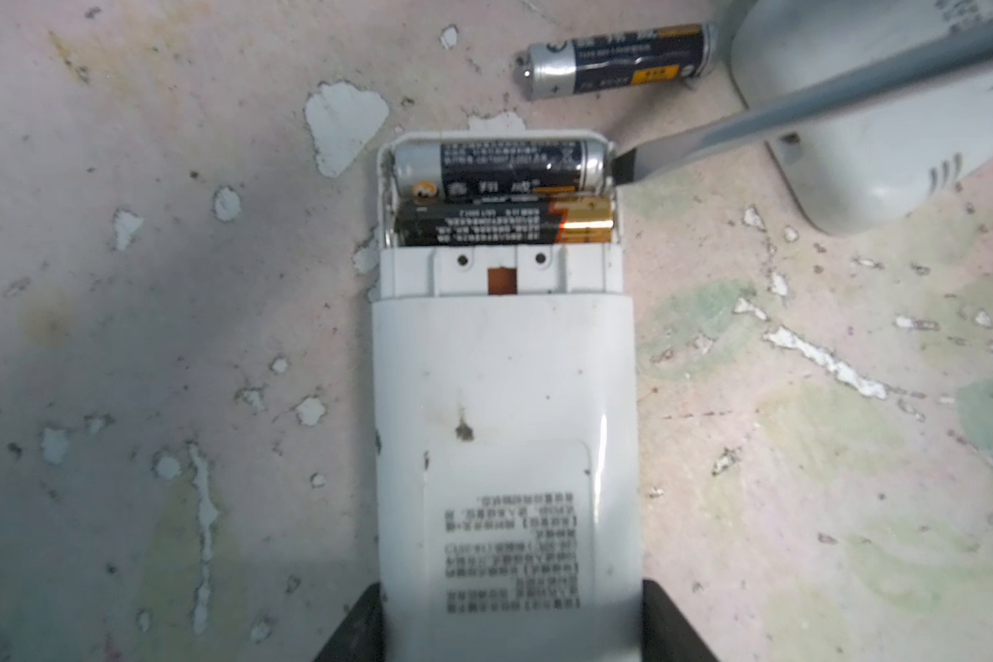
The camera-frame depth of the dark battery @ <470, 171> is 8.7 cm.
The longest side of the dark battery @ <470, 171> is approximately 4.4 cm.
